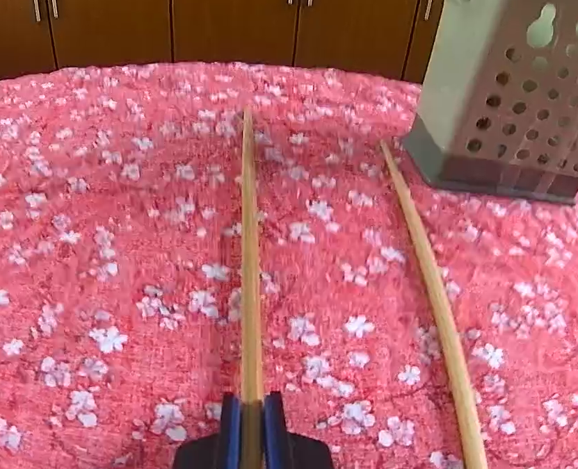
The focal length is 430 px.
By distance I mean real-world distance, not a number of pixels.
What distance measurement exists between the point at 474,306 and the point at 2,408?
0.194 m

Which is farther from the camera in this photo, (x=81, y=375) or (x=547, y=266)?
(x=547, y=266)

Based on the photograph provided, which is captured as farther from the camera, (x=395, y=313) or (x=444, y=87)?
(x=444, y=87)

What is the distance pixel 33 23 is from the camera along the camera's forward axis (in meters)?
1.062

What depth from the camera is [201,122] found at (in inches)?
10.25

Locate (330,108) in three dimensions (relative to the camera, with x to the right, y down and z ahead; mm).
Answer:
(30, -90, 295)

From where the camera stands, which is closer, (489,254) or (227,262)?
(227,262)

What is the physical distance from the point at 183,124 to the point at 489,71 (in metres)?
0.179

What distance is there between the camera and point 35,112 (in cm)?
26.2

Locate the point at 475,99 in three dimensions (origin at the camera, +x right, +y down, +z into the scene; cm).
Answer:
(9.7, -7.3, 20.2)

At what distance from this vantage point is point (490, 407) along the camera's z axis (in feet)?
0.459

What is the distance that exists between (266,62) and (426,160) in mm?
1212

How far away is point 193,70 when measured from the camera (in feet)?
1.055

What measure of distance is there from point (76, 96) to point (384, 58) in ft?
4.192

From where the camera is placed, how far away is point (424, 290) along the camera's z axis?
0.179 meters

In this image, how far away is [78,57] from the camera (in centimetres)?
118.6

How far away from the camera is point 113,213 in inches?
7.54

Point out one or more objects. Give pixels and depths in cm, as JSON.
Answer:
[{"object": "chopstick", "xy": [250, 280], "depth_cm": 16.0}, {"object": "perforated utensil holder", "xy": [539, 106], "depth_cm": 20.4}]
